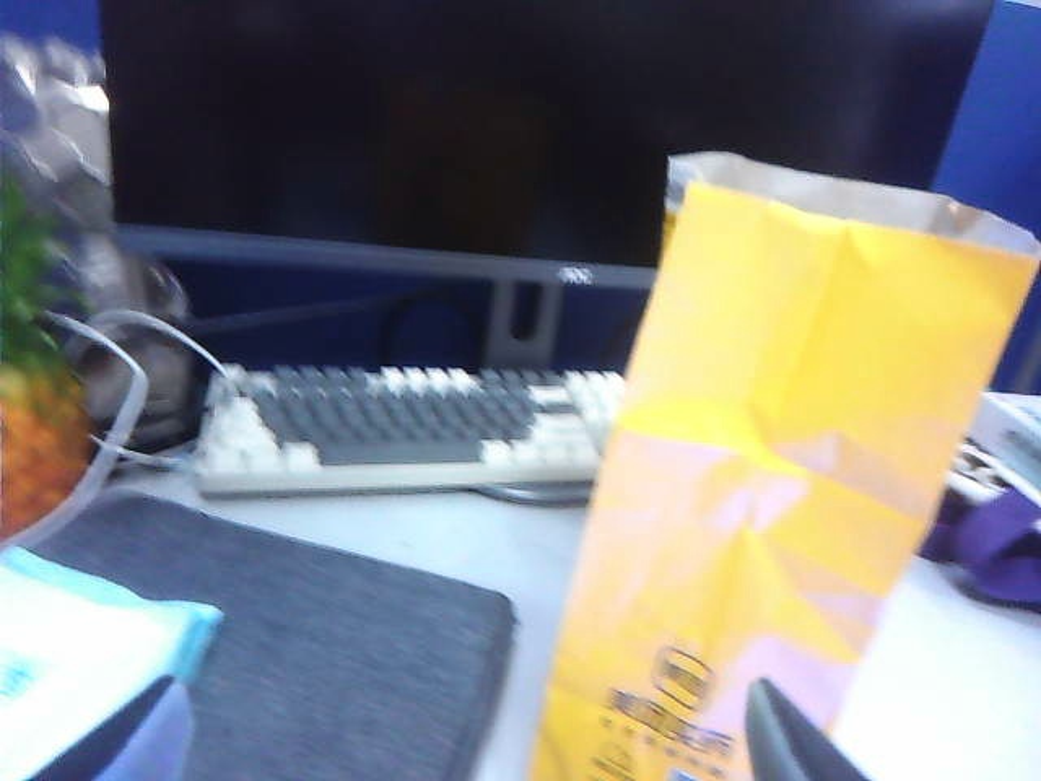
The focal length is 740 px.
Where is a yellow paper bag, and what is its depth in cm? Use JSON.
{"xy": [781, 472], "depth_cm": 22.6}
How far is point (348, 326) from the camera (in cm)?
66.4
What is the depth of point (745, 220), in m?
0.210
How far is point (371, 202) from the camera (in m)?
0.498
